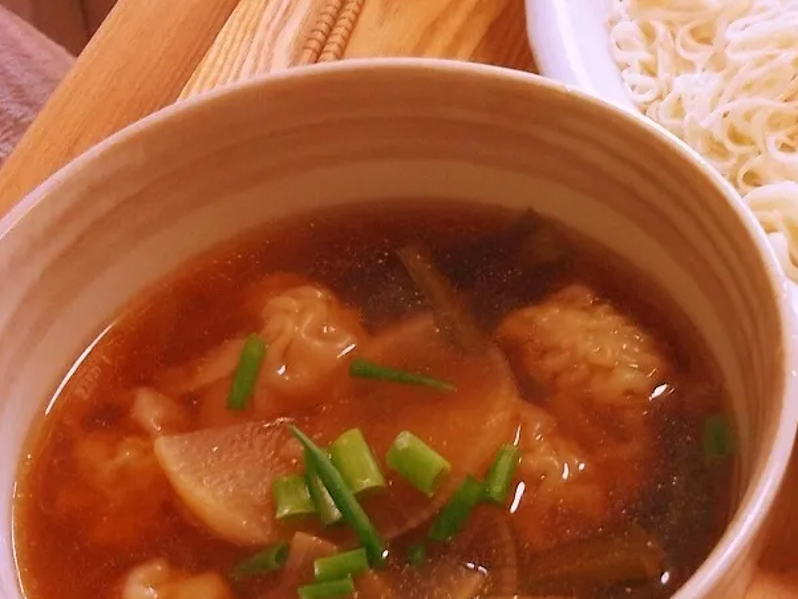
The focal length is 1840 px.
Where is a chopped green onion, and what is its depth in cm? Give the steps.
Position in the image: (343, 498)
Edge pixels: (295, 425), (383, 562)
Apparent size = √((383 - 295)² + (562 - 425)²) = 163 px
Physical size ≈ 3.2 cm
Depth = focal length · physical size / apparent size = 1840 · 3.2 / 163 = 36.1 cm
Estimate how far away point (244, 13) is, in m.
0.54
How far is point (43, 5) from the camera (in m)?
0.97
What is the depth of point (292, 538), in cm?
36.9
